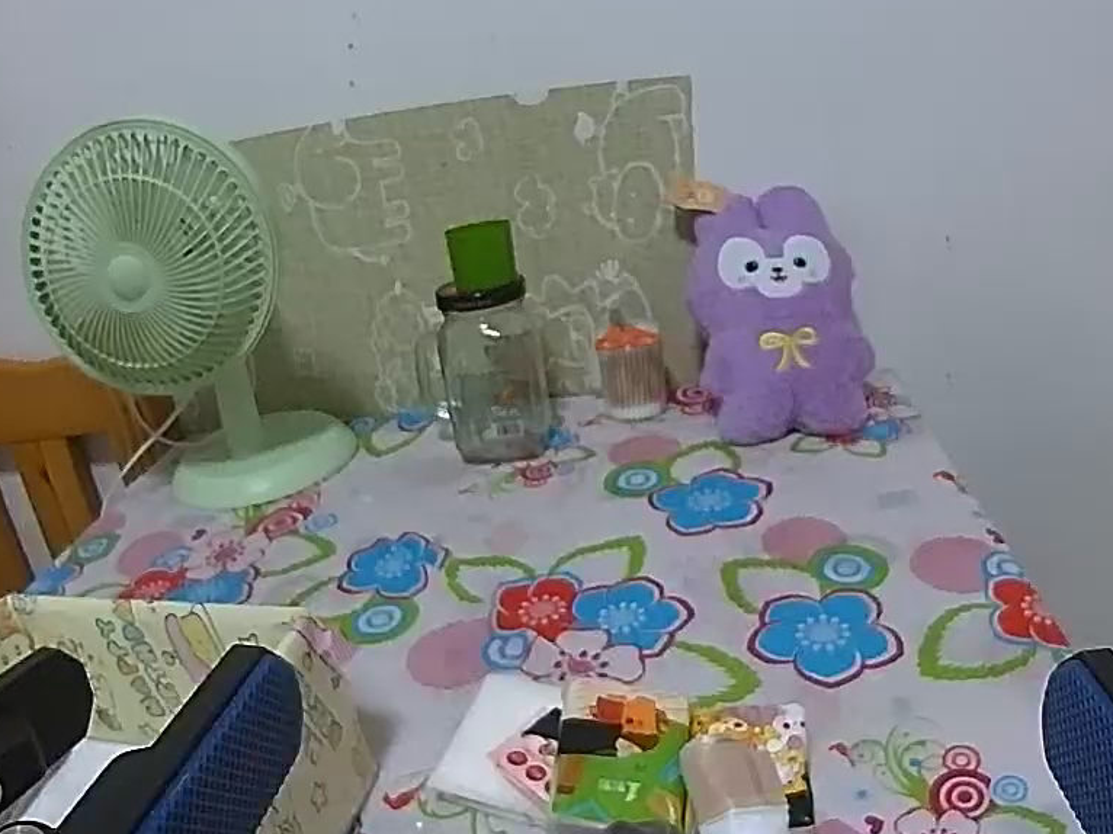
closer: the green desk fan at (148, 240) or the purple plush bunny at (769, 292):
the green desk fan
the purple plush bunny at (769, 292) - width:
122 millimetres
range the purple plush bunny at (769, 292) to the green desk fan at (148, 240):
468 millimetres
